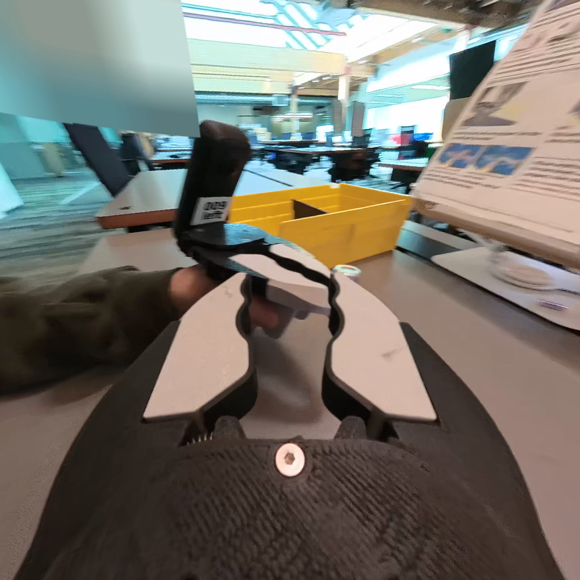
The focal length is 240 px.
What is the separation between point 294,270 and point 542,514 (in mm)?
221

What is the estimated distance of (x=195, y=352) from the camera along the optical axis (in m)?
0.08

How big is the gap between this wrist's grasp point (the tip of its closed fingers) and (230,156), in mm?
117

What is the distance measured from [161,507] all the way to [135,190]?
1.12 m

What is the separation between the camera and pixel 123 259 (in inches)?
18.84

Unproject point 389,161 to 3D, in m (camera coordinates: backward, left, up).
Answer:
(-2.082, -0.854, 1.097)

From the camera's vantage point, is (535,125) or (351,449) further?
(535,125)

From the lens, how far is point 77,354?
0.23 metres

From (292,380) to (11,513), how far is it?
0.20 metres

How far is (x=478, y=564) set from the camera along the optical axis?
0.125 ft

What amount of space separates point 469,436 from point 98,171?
4.195 ft

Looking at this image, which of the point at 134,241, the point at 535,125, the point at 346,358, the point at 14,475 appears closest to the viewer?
the point at 346,358

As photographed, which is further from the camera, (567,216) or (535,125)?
(535,125)

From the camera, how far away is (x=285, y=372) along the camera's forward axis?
0.798 feet

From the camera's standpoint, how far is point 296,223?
1.109 ft

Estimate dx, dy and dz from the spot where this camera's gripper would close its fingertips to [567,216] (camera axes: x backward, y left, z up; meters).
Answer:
(-0.099, -0.278, 0.066)

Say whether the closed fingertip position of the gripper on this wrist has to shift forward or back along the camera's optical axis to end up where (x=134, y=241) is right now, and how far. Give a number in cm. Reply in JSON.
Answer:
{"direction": "forward", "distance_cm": 41.7}

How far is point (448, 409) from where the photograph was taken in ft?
0.21

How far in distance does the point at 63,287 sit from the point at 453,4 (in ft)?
25.45

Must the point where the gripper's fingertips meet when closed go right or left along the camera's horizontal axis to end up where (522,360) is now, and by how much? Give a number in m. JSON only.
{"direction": "right", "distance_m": 0.238}

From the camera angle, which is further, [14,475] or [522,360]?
[522,360]

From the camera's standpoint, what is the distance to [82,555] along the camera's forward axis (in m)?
0.04

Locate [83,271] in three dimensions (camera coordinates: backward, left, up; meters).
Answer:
(-0.435, 0.369, 0.034)

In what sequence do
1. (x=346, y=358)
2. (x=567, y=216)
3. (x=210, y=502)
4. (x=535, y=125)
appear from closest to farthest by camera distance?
(x=210, y=502) → (x=346, y=358) → (x=567, y=216) → (x=535, y=125)

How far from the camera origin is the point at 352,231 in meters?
0.40

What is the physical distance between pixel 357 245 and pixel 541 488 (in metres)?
0.35

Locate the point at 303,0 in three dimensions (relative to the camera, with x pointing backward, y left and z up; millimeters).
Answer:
(-3839, -212, 4563)
